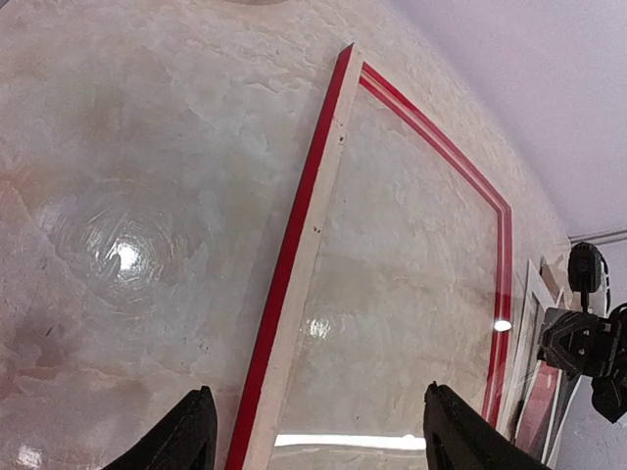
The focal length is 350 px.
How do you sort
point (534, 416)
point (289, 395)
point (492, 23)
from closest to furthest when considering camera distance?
point (289, 395) < point (492, 23) < point (534, 416)

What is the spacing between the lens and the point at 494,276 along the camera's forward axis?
406 millimetres

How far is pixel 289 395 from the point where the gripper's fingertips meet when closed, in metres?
0.12

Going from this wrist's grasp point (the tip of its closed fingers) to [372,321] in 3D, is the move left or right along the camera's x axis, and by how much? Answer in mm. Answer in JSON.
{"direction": "right", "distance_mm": 44}

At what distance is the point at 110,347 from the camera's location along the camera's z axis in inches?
5.82

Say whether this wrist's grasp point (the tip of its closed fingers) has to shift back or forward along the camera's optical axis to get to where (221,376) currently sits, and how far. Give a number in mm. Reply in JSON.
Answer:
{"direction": "forward", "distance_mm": 87}

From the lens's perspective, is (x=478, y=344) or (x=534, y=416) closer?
(x=478, y=344)

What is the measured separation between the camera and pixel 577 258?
0.31 metres

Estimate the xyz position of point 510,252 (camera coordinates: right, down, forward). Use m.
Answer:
(0.280, 0.023, 0.439)

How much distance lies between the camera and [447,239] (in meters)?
0.35

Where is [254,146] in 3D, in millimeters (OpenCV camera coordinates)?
(-40, -59, 222)

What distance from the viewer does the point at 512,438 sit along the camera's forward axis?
0.39 metres

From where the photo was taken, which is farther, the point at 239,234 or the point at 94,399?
the point at 239,234

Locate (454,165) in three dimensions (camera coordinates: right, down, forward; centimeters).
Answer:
(16.7, -8.3, 38.5)

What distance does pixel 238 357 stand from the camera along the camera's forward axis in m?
0.19

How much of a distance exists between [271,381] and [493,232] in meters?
0.37

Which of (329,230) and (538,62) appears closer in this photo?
(329,230)

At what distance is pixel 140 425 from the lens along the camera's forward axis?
147 millimetres

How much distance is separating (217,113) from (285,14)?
0.445 ft

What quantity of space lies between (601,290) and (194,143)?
0.43 metres

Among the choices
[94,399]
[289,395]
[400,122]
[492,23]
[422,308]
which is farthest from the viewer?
[492,23]

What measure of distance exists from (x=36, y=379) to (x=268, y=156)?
19.5cm

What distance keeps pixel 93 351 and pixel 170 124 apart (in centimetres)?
13.5

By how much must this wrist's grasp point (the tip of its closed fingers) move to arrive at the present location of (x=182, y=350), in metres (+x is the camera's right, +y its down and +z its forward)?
(-0.072, 0.011, 0.077)

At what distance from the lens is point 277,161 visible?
23.1 centimetres

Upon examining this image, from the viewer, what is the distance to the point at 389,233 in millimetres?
289

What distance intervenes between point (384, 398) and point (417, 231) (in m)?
0.15
